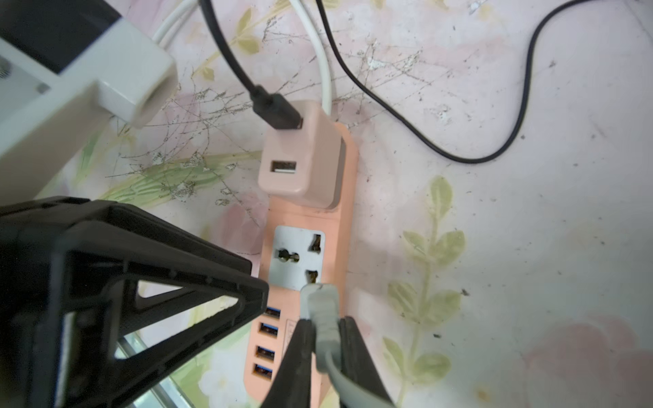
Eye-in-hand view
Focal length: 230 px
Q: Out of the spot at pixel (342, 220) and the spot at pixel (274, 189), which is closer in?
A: the spot at pixel (274, 189)
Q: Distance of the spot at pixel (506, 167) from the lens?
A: approximately 0.137m
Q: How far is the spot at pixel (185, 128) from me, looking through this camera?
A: approximately 0.227m
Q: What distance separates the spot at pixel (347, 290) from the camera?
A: approximately 0.155m
